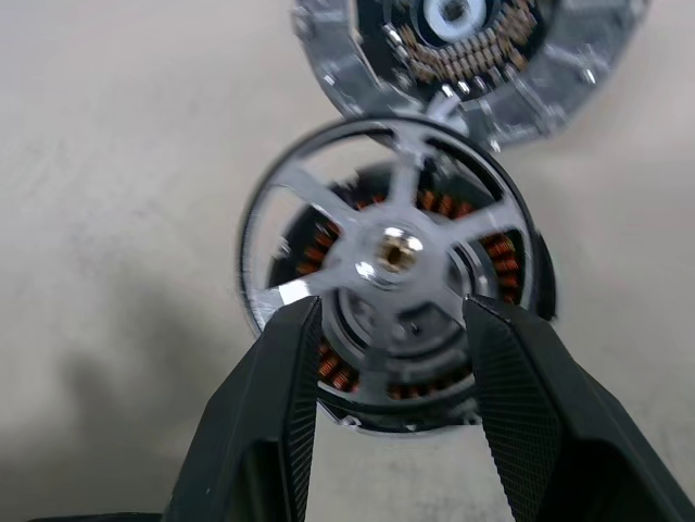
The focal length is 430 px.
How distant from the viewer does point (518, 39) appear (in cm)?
12.2

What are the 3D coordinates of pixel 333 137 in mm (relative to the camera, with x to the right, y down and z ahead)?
(-3, -37, 130)

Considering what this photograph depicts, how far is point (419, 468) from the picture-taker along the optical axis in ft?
0.471

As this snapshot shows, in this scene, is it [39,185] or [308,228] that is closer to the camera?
[308,228]

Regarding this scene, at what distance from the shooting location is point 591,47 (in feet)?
0.381

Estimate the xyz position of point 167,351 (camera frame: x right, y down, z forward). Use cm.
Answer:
(-7.2, 3.8, 17.7)

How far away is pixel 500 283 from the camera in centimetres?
12.4

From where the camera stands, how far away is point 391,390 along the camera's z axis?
12.7 cm

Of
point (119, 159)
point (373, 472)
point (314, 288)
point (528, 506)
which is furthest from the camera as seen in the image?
point (119, 159)

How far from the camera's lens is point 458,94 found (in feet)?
0.439

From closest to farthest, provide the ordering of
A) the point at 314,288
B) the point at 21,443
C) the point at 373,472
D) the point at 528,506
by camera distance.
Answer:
the point at 528,506 < the point at 314,288 < the point at 373,472 < the point at 21,443

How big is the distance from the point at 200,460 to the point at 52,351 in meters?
0.172

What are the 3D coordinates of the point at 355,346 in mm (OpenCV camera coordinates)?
(4, 26, 132)

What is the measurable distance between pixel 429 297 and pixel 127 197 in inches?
6.43

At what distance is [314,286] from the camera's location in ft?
0.379

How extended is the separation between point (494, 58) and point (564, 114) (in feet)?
0.088

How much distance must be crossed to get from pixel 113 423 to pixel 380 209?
14.1 centimetres

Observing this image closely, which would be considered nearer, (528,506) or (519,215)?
(528,506)

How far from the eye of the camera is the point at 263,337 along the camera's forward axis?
0.077 metres

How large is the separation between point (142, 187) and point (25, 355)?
0.304 ft

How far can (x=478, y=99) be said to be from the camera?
0.435 ft

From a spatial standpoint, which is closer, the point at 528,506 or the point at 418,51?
the point at 528,506

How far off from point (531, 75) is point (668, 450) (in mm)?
122
